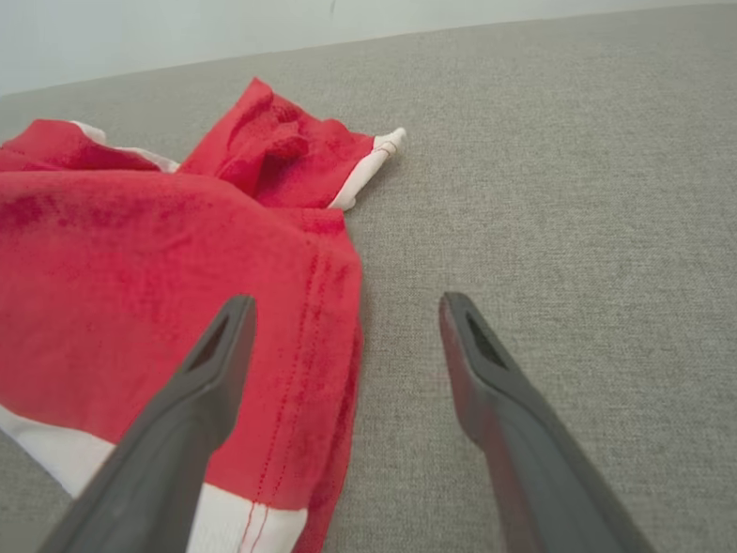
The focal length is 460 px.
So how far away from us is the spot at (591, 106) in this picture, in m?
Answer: 0.256 m
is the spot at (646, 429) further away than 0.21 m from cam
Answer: No
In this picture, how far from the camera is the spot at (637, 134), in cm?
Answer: 23.3 cm
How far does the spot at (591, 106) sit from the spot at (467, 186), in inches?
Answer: 4.0 in
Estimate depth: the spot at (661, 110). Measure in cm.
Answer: 24.7 cm
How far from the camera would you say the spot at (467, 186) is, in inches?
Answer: 8.7 in
